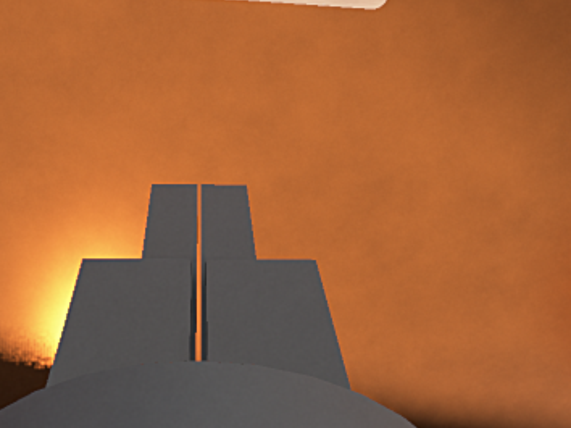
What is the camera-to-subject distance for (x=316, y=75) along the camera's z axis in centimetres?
43.2

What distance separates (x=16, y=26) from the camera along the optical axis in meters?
0.386

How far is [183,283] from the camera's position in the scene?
0.370 ft

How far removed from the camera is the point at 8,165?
44.2 centimetres
